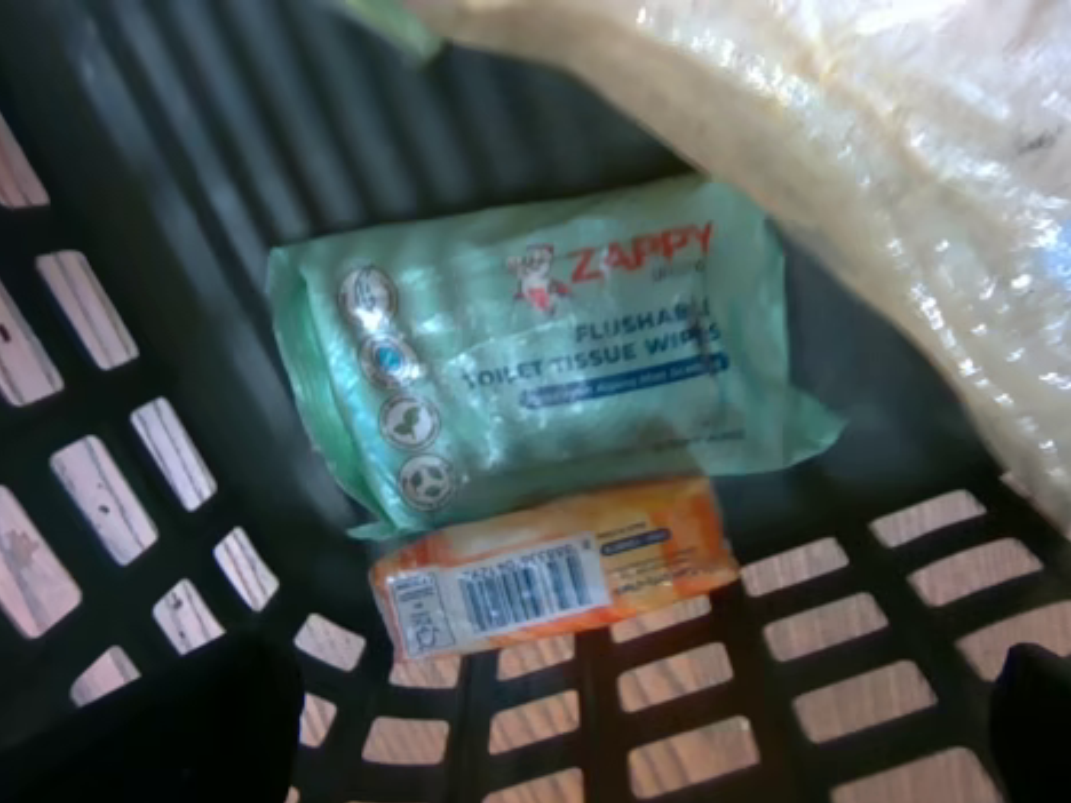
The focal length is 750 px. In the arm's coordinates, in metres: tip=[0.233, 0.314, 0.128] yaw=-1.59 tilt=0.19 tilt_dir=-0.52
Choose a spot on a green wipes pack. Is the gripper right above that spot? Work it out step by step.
Green wipes pack: at (548, 344)
Going straight down, the gripper lands at: (603, 449)
Gap right in the image ≈ -0.012 m
Gap up in the image ≈ 0.025 m
Image right, in the arm's axes = (cos(yaw), sin(yaw)) = (cos(-1.59), sin(-1.59)) = (-0.019, -1.000)
Image up, in the arm's axes = (-sin(yaw), cos(yaw)) = (1.000, -0.019)
Move = gap right · image right + gap up · image up = -0.012 · (-0.019, -1.000) + 0.025 · (1.000, -0.019) = (0.025, 0.012) m
New position = tip + move = (0.233, 0.314) + (0.025, 0.012) = (0.258, 0.326) m
Distance to move = √(0.025² + 0.012²) = 0.028 m
Lined up (within 0.02 m)? 0.028 ≥ 0.02, so no
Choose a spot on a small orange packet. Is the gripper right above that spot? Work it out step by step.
Small orange packet: at (550, 575)
Going straight down, the gripper lands at: (603, 449)
Gap right in the image ≈ -0.012 m
Gap up in the image ≈ -0.018 m
Image right, in the arm's axes = (cos(yaw), sin(yaw)) = (cos(-1.59), sin(-1.59)) = (-0.019, -1.000)
Image up, in the arm's axes = (-sin(yaw), cos(yaw)) = (1.000, -0.019)
Move = gap right · image right + gap up · image up = -0.012 · (-0.019, -1.000) + (-0.018) · (1.000, -0.019) = (-0.018, 0.012) m
New position = tip + move = (0.233, 0.314) + (-0.018, 0.012) = (0.215, 0.326) m
Distance to move = √((-0.018)² + 0.012²) = 0.022 m
Lined up (within 0.02 m)? 0.022 ≥ 0.02, so no
